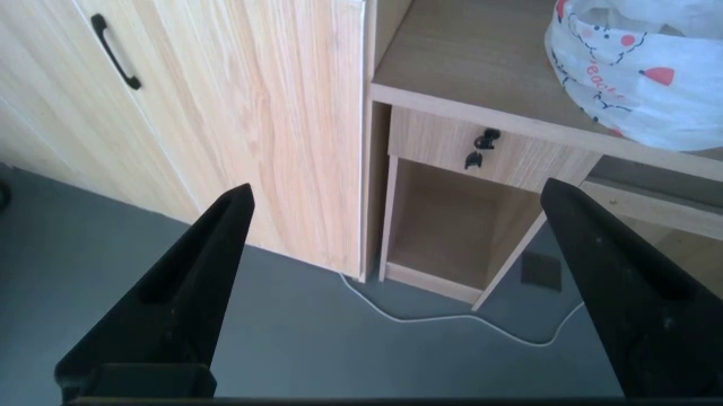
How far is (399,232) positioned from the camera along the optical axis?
41.04 inches

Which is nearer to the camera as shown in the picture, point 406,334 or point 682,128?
point 682,128

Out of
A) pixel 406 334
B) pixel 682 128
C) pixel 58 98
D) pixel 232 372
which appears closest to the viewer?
pixel 682 128

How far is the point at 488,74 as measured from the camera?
0.523 metres

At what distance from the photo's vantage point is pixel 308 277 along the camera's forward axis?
110.1 centimetres

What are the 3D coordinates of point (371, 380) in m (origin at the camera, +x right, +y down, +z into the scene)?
(0.020, 0.426, 0.962)

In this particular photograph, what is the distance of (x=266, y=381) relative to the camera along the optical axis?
3.096 feet

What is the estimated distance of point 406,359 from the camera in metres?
0.996

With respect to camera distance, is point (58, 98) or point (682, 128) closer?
point (682, 128)

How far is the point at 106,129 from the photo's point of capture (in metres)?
0.804

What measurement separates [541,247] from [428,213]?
40.7cm

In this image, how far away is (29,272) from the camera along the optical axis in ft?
3.459

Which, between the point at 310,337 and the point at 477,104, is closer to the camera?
the point at 477,104

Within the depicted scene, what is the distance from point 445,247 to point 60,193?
1226 millimetres

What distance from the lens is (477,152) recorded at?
1.764ft

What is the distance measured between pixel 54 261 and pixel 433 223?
1089 millimetres

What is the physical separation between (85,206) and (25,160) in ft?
0.635

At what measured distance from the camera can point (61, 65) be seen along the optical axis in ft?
2.223

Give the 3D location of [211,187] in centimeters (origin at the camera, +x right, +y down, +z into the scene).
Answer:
(-34.9, -6.1, 86.4)

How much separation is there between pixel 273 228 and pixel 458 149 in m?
0.529

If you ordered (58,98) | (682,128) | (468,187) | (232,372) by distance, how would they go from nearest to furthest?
(682,128) < (58,98) < (232,372) < (468,187)

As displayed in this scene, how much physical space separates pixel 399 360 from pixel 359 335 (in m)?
0.122

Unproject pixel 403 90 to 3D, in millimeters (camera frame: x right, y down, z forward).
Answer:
(55, -165, 501)
